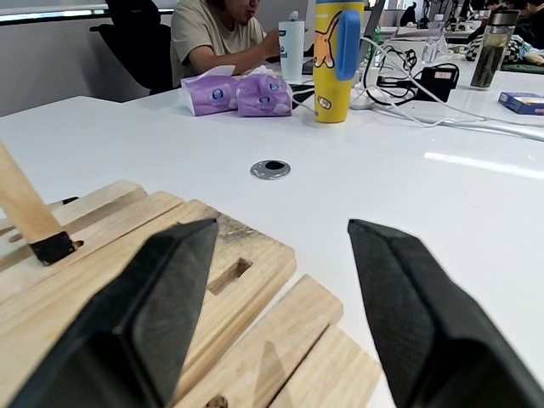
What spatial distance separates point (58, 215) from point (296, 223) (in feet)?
0.805

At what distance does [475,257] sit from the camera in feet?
0.741

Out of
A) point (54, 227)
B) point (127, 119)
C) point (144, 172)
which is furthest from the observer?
point (127, 119)

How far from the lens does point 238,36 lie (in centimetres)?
117.3

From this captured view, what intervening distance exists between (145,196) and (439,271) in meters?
0.305

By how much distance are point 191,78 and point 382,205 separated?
0.542 metres

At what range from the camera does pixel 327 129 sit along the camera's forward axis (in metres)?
0.505

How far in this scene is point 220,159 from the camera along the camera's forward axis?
41.0cm

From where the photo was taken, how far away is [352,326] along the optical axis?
0.180 meters

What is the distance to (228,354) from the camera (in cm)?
14.9

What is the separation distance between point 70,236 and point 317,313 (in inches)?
8.99

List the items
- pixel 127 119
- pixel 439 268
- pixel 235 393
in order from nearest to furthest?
pixel 439 268 → pixel 235 393 → pixel 127 119

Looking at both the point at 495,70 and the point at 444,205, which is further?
the point at 495,70

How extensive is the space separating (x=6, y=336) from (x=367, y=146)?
18.34 inches

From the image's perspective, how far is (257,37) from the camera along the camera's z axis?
125.6cm

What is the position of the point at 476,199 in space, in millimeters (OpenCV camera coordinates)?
(230, -20, 296)

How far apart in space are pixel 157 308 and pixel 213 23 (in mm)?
1313

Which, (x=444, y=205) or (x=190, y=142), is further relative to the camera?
(x=190, y=142)

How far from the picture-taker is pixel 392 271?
6.9cm

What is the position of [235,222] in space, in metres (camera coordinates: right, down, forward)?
(-0.038, 0.005, 0.240)

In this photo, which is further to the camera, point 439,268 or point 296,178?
point 296,178

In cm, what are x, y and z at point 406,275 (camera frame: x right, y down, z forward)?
(3.2, 1.4, 6.3)

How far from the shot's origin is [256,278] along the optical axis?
18.7 centimetres
